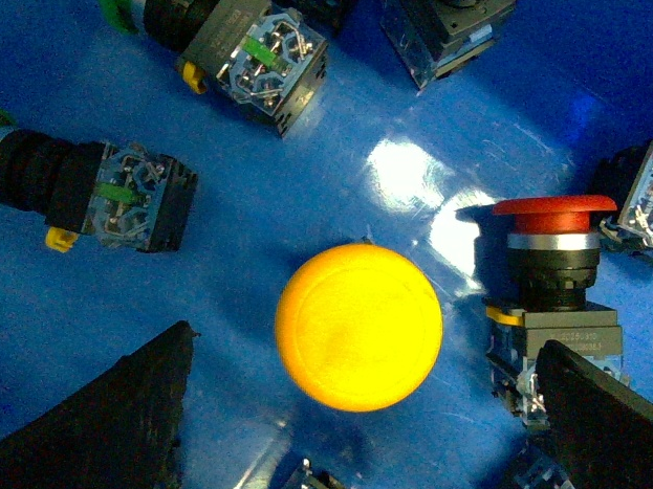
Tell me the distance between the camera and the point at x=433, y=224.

0.164 m

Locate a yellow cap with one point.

x=357, y=325

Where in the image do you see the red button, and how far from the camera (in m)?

x=553, y=218, 0.133 m

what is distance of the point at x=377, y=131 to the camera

0.166 m

